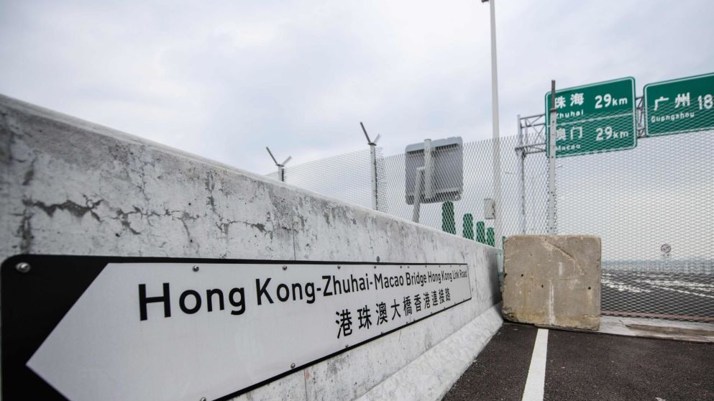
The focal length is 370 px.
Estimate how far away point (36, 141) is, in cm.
124.2
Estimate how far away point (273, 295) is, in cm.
157.0
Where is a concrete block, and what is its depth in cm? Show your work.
Pixel: (553, 280)
Edges: (505, 267), (600, 292)
Apparent span = √((600 − 505)² + (292 − 267)²) = 98 px
True span ≈ 96.1 cm
Depth = focal length × true span / apparent span = 370 × 96.1 / 98 = 362.8 cm
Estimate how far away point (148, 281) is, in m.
1.336
